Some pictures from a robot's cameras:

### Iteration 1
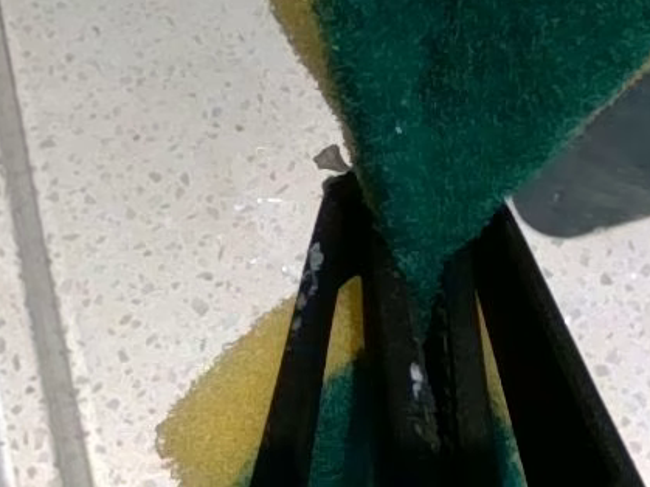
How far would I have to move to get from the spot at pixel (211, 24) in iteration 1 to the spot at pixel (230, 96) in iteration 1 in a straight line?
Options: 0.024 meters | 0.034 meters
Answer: 0.034 meters
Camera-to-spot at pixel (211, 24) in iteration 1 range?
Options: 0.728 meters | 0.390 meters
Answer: 0.390 meters

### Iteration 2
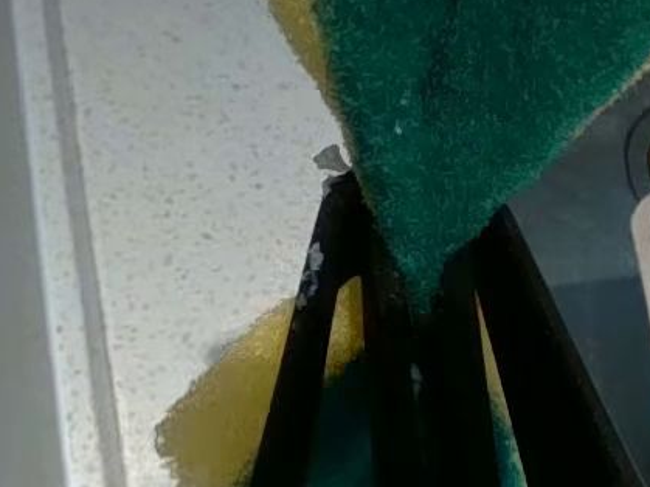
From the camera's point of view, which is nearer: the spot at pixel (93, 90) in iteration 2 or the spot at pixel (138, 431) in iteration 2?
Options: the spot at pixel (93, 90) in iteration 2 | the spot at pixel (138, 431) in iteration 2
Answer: the spot at pixel (138, 431) in iteration 2
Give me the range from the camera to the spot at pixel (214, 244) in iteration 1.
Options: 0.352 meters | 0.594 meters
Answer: 0.352 meters
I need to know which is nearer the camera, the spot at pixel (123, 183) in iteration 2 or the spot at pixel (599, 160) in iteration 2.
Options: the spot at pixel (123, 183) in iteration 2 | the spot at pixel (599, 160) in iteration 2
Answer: the spot at pixel (123, 183) in iteration 2
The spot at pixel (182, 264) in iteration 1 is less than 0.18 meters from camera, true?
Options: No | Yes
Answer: No
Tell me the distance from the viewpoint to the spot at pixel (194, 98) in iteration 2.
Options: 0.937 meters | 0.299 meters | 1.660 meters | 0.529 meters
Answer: 0.529 meters
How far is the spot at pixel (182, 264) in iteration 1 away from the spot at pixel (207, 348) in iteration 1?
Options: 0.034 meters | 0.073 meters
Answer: 0.034 meters
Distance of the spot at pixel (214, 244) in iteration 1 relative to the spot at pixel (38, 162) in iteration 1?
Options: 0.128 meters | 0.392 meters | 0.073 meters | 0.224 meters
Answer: 0.073 meters
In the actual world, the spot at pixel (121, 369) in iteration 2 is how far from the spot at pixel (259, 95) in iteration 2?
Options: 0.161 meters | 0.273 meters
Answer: 0.161 meters
